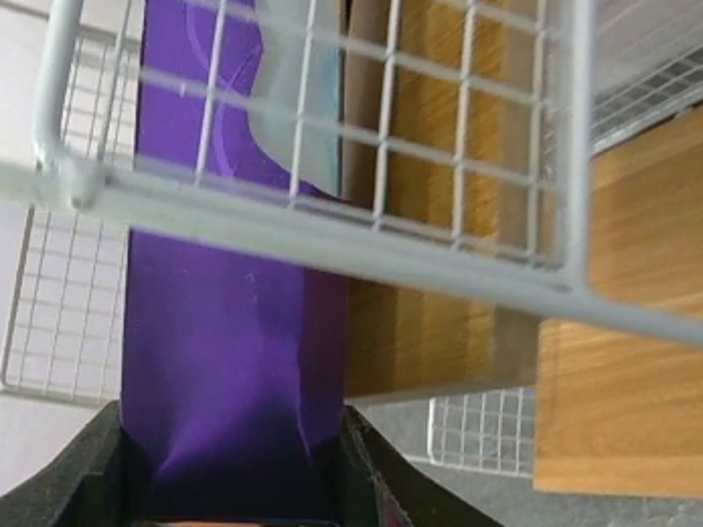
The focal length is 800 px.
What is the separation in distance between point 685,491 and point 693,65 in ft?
0.692

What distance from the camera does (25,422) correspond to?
0.787m

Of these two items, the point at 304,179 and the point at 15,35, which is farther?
the point at 15,35

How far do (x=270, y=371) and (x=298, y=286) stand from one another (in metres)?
0.014

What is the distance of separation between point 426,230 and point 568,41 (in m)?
0.042

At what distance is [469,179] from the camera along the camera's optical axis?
5.02 inches

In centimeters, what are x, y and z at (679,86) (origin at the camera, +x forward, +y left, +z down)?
(44.1, -16.9, -9.1)

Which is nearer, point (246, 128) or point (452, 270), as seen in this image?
point (452, 270)

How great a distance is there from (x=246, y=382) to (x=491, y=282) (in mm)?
40

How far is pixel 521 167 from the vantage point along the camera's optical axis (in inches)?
4.92

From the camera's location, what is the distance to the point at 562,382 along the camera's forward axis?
46.3 centimetres

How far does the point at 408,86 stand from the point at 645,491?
0.316 meters

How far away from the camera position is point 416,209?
0.440 feet

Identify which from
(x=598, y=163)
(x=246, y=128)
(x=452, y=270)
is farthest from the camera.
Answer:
(x=598, y=163)

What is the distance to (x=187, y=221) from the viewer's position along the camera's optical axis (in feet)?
0.308

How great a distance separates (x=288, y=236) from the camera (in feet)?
0.327

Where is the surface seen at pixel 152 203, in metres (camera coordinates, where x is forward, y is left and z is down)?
(0.092, 0.023, -0.007)

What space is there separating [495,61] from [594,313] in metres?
0.042

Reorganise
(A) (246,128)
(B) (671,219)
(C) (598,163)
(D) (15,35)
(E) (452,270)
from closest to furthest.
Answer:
(E) (452,270), (A) (246,128), (B) (671,219), (C) (598,163), (D) (15,35)

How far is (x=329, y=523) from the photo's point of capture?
12.3 cm

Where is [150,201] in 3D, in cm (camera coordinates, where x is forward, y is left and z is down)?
(9.2, 2.4, -0.7)

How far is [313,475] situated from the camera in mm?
122

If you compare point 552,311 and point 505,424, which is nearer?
point 552,311
